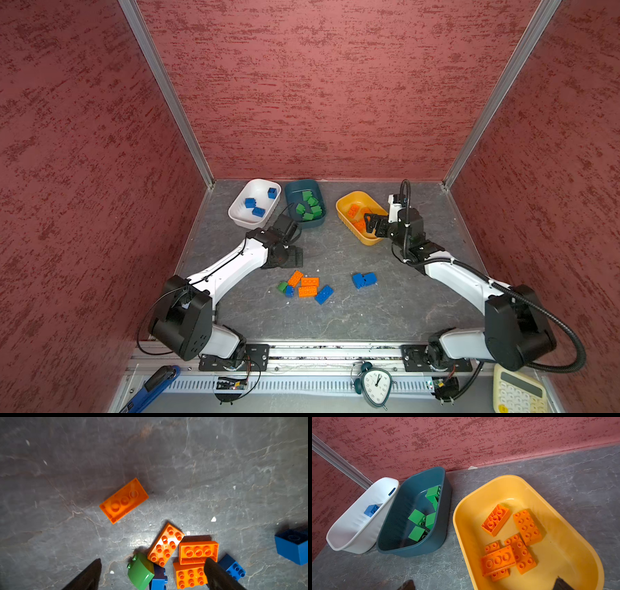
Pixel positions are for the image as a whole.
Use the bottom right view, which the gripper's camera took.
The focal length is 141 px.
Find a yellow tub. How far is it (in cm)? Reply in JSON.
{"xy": [460, 527], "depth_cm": 28.7}
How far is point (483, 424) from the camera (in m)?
0.383
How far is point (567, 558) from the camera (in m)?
0.235
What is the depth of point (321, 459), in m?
0.568
